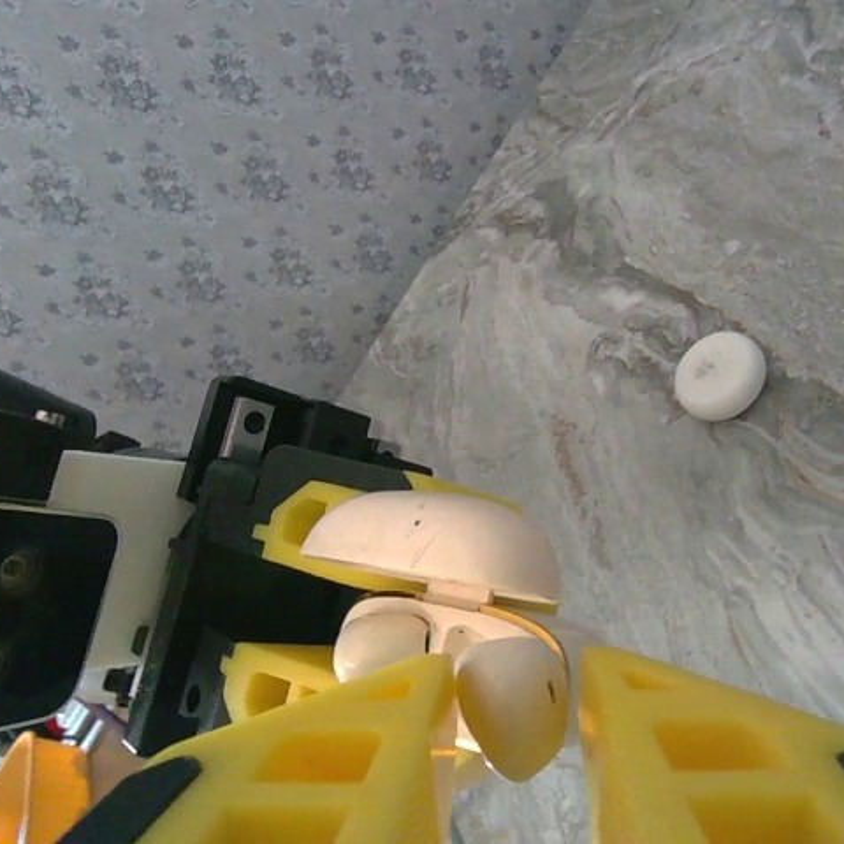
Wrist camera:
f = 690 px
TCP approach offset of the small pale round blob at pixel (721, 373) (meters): 0.262
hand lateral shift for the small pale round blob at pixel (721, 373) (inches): 4.3 to the right
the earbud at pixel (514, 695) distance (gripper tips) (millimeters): 8
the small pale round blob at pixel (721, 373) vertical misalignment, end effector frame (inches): 2.2 down
